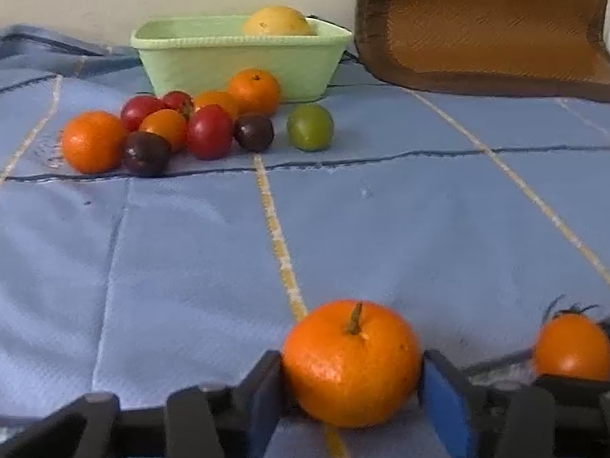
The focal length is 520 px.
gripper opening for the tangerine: 3.9 centimetres
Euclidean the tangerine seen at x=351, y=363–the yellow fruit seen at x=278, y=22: 36.8 centimetres
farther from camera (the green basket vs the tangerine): The green basket
